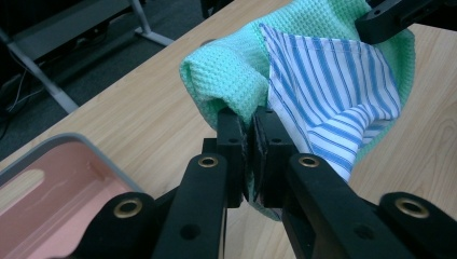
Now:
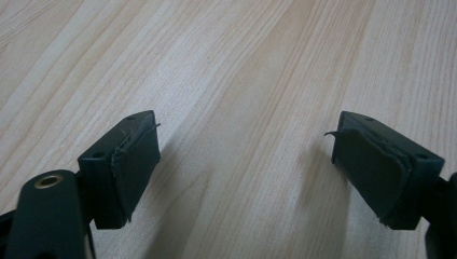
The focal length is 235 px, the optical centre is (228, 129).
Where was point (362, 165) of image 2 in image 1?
on the gripper
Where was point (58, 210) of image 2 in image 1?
on the gripper
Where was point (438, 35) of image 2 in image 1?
out of view
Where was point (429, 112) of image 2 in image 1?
out of view
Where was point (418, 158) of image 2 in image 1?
on the gripper
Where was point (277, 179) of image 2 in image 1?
out of view
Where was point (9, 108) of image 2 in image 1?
[259, 247]
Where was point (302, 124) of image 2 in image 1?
out of view
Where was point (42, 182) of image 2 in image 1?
on the gripper
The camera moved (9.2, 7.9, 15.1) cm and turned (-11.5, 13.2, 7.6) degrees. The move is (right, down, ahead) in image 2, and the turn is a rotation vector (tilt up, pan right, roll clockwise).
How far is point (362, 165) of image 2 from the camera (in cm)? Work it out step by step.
In image 1: it moves with the camera, so can't triangulate
Depth ≈ 7.7 cm
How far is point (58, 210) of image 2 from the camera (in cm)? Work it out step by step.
In image 1: it moves with the camera, so can't triangulate
Depth ≈ 5.2 cm
